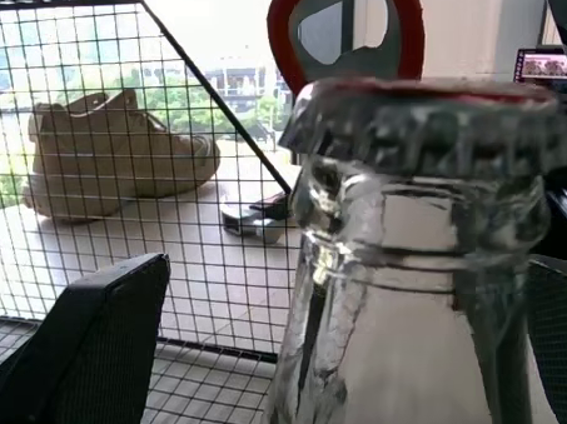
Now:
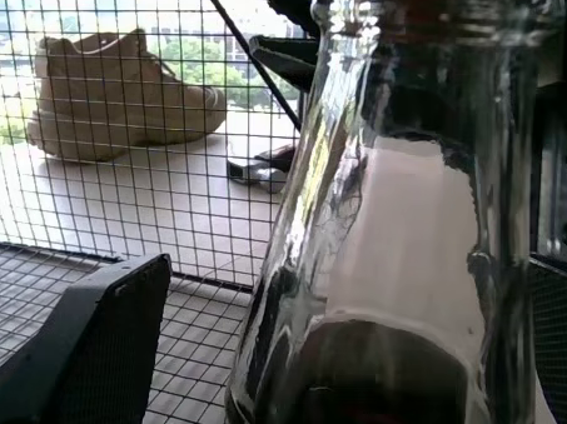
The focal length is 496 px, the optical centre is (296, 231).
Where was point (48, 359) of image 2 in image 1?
on the gripper
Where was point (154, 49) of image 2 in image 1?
[141, 101]
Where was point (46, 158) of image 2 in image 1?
[40, 219]
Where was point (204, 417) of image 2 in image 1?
out of view
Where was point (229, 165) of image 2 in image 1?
[224, 215]
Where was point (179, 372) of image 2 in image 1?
out of view
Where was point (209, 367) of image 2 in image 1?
out of view
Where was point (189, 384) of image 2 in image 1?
out of view
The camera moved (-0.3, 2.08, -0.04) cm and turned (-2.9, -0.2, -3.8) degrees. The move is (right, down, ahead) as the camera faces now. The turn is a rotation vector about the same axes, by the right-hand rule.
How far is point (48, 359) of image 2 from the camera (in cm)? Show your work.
Same point in image 1: it moves with the camera, so can't triangulate
Depth by eye ≈ 6.1 cm
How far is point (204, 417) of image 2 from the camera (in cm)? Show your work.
Same point in image 1: out of view, so can't triangulate
Depth by eye ≈ 20.6 cm
